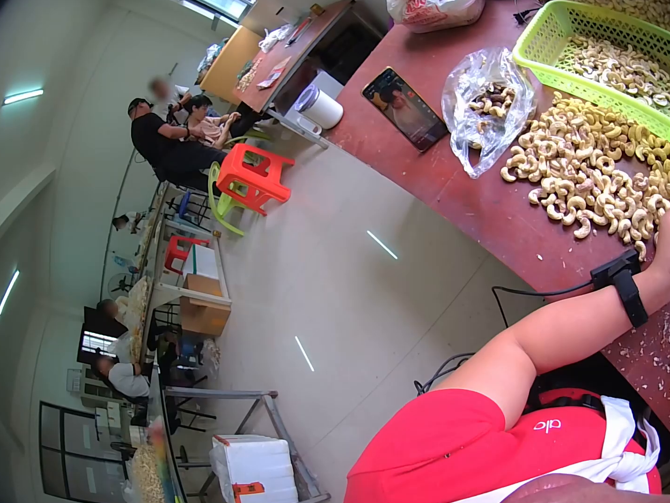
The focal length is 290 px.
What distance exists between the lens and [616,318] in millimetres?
180

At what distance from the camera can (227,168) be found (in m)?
1.889

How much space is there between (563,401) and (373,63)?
929mm

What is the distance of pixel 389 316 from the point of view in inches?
44.62

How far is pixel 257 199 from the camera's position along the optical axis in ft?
6.942

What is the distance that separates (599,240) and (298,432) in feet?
5.028

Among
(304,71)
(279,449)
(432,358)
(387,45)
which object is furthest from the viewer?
(304,71)

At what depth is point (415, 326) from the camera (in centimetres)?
103.3

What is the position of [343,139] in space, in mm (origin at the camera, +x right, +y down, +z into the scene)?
(19, -300, 734)

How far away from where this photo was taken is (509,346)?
262 millimetres

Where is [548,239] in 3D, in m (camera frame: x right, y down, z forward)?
(0.286, -0.019, 0.310)

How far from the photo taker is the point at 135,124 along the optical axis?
1.829 metres

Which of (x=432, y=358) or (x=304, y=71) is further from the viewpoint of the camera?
(x=304, y=71)

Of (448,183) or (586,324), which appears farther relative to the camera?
(448,183)

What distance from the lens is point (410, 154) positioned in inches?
21.26

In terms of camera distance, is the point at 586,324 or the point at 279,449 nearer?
the point at 586,324

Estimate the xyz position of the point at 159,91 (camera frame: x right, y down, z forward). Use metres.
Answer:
(-1.936, -1.715, 2.335)

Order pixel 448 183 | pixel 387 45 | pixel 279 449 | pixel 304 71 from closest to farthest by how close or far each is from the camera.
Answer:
pixel 448 183 < pixel 387 45 < pixel 279 449 < pixel 304 71

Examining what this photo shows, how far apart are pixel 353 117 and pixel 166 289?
73.34 inches

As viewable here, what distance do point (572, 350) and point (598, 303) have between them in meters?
0.060

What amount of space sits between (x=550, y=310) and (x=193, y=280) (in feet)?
8.587

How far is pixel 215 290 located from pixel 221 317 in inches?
9.85

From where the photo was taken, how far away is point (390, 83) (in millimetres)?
447
